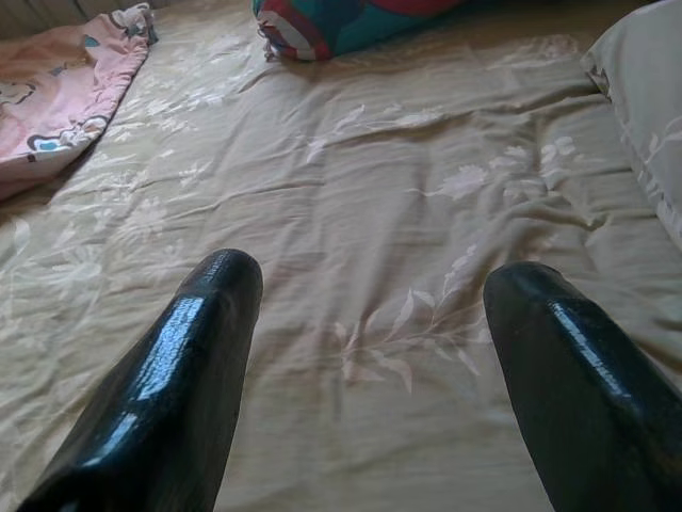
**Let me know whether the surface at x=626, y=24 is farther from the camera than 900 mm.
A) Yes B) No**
B) No

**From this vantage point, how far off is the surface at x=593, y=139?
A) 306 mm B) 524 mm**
B) 524 mm

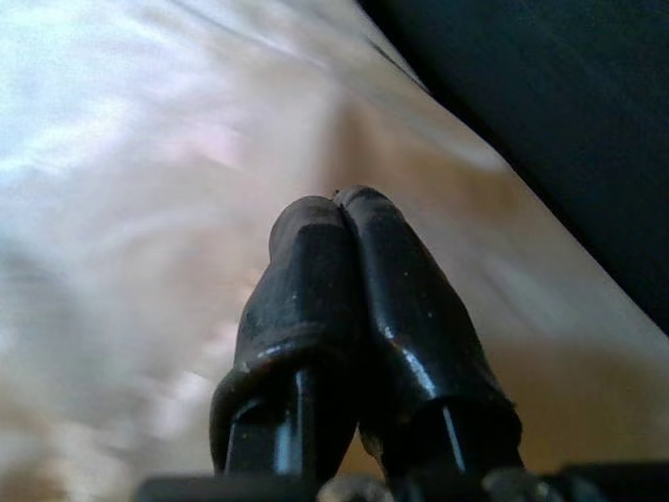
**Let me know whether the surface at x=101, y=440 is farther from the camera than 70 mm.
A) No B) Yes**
B) Yes

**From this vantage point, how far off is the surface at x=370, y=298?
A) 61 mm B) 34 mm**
A) 61 mm

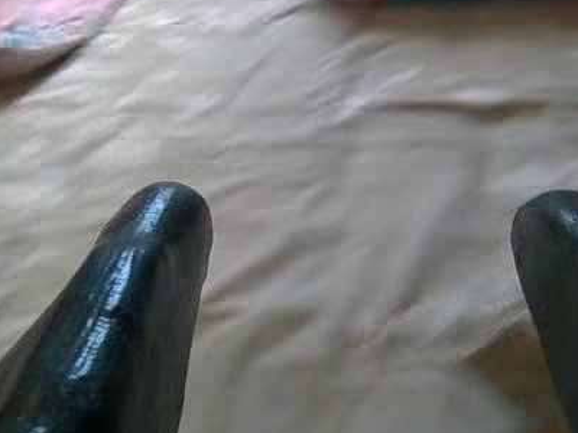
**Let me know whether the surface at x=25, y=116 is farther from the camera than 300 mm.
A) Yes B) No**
A) Yes

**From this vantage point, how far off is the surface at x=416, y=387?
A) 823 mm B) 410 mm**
B) 410 mm

